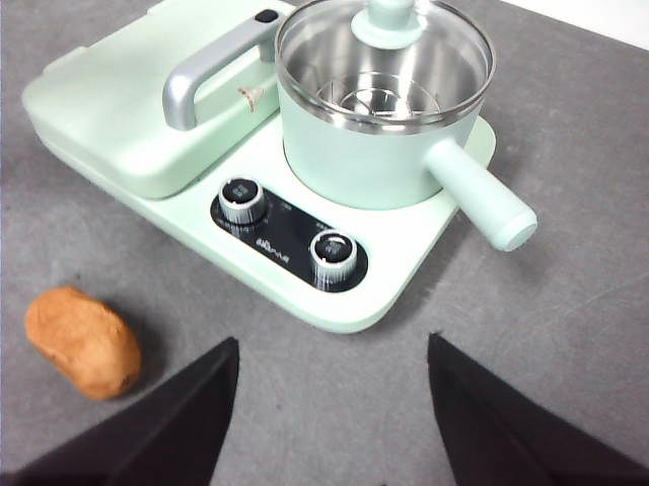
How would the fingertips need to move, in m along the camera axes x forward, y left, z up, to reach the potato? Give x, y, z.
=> 0.180, 0.165, -0.037
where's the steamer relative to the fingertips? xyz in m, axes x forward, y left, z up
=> 0.185, -0.028, 0.090
